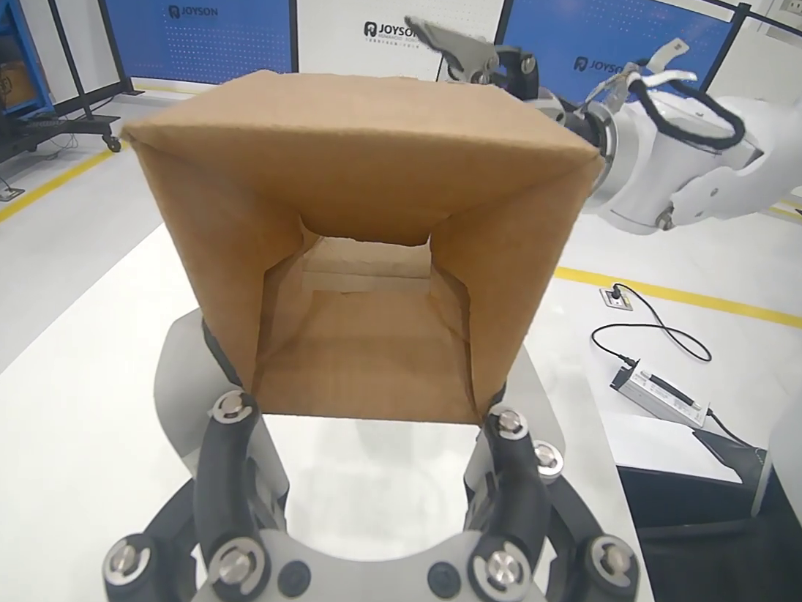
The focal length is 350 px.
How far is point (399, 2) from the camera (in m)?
2.214
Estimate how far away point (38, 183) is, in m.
1.736
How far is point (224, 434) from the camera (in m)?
0.082
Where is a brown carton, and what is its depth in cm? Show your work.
Position in the image: (467, 187)
Edges: (173, 238), (558, 256)
Apparent span = √((558 − 173)² + (256 − 238)²) = 385 px
Physical span ≈ 8.0 cm
Depth = focal length × physical span / apparent span = 350 × 8.0 / 385 = 7.3 cm
